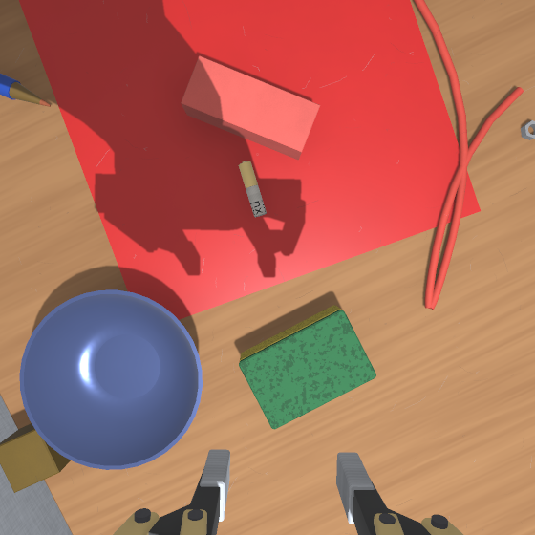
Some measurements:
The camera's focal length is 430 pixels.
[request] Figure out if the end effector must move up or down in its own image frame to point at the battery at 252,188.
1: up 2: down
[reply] 1
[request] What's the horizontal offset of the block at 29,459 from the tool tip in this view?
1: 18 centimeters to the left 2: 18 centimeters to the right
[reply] 1
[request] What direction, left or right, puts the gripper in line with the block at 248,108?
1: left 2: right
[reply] 1
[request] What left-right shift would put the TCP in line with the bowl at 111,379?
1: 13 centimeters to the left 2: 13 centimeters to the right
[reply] 1
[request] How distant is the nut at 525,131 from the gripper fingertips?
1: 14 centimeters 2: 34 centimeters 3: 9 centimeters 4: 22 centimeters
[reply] 2
